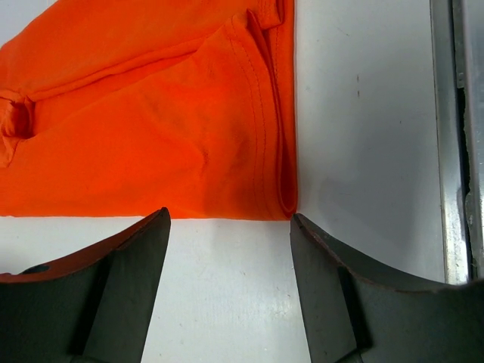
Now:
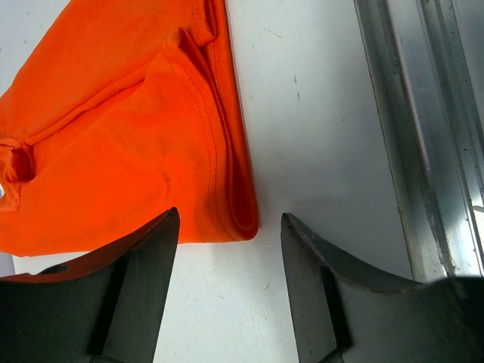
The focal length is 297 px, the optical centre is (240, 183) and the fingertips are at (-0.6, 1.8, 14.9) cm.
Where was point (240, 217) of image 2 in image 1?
[284, 199]
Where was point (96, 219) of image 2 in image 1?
[108, 186]
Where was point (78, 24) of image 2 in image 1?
out of view
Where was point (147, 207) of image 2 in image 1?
[176, 179]
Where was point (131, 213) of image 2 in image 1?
[155, 183]
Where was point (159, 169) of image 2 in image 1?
[197, 143]
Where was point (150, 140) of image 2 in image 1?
[190, 113]
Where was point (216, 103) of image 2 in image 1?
[272, 88]
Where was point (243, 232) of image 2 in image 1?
[285, 213]
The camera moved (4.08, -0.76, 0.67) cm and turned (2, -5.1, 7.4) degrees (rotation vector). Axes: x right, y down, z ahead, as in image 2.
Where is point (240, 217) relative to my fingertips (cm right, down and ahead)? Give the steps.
In image 1: (284, 199)
Lens distortion: small
With the camera's turn undone = (284, 199) rotated by (-2, 5.1, -7.4) degrees = (314, 202)
Disparity in x = 314 − 240 = 74 px
Pixels from centre = 314 − 240 = 74 px
Depth = (focal length × move right − pixels from centre × move ahead) ÷ disparity = (297 × 4.08 − 74 × 0.67) ÷ 74 = (1211.76 − 49.58) ÷ 74 = 1162.18 ÷ 74 = 15.7 cm
Right of the camera = (x − centre x) × depth ÷ focal length = (240 − 240) × 15.7 ÷ 297 = 0.0 cm
Down from the camera = (y − centre y) × depth ÷ focal length = (217 − 183) × 15.7 ÷ 297 = 1.8 cm
Offset = (right, down, depth) − fingertips = (0.0, 1.8, 15.7) − (-0.6, 1.8, 14.9) = (0.6, 0.0, 0.8) cm
Is that point where the fingertips would close? yes
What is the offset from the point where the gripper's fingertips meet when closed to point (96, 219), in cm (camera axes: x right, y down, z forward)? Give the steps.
In image 1: (108, 186)
Lens distortion: small
With the camera's turn undone = (108, 186) rotated by (-2, 5.1, -7.4) degrees = (140, 211)
Disparity in x = 140 − 96 = 44 px
Pixels from centre = 140 − 240 = -100 px
Depth = (focal length × move right − pixels from centre × move ahead) ÷ disparity = (297 × 4.08 − (-100) × 0.67) ÷ 44 = (1211.76 − (-67)) ÷ 44 = 1278.76 ÷ 44 = 29.1 cm
Right of the camera ≈ -14.3 cm
Down from the camera ≈ 3.6 cm
Offset = (right, down, depth) − fingertips = (-14.3, 3.6, 29.1) − (-0.6, 1.8, 14.9) = (-13.7, 1.8, 14.2) cm
Is that point where the fingertips would close? no
